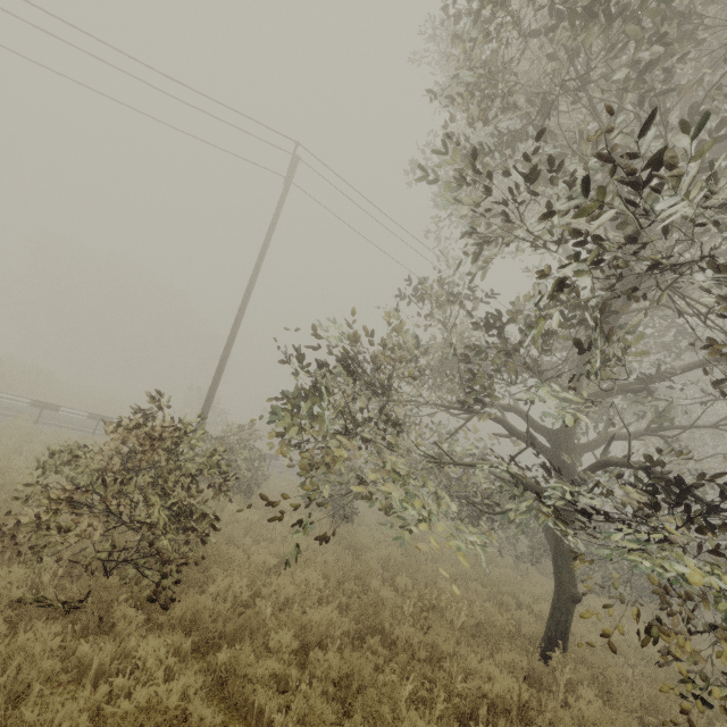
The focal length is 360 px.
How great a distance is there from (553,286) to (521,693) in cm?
580

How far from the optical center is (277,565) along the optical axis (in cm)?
809

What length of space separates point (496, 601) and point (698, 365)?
7.31 metres

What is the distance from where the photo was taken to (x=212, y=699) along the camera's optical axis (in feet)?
14.0

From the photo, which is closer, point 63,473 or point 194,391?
point 63,473

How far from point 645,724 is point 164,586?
26.7ft

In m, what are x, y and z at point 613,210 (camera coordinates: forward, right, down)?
(2.38, 1.64, -1.00)

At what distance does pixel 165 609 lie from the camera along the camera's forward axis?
4.90m

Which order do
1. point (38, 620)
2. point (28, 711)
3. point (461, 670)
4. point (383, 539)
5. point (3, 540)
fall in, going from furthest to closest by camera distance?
point (383, 539), point (461, 670), point (3, 540), point (38, 620), point (28, 711)

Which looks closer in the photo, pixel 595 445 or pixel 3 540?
pixel 3 540

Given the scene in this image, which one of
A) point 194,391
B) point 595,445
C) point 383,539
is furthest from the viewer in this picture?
point 194,391

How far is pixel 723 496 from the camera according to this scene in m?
3.75

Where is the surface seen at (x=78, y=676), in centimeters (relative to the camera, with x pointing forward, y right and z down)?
(401, -314, 345)

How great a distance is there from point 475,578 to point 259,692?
26.8 feet

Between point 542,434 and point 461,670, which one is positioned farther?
point 542,434

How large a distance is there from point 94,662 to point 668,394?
856 inches

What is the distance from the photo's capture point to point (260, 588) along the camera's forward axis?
641 centimetres

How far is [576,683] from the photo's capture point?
6.25m

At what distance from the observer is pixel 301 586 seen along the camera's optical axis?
6457 mm

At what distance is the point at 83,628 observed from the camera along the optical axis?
15.3 ft

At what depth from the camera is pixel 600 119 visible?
504 cm
